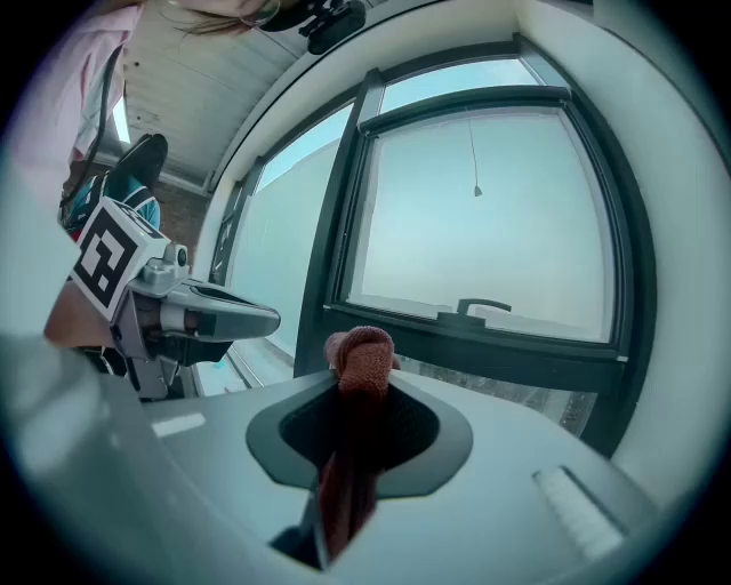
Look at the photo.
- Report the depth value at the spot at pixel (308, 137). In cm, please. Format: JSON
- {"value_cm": 108.7}
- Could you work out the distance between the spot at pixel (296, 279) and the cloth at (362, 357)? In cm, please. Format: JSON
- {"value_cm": 87.4}
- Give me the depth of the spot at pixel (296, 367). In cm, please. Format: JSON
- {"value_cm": 60.2}
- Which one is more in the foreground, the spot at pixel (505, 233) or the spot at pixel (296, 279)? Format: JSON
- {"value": "spot at pixel (505, 233)"}
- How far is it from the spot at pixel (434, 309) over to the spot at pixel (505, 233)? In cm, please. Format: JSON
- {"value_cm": 29.5}
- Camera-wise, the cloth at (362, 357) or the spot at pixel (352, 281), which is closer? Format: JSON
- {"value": "cloth at (362, 357)"}
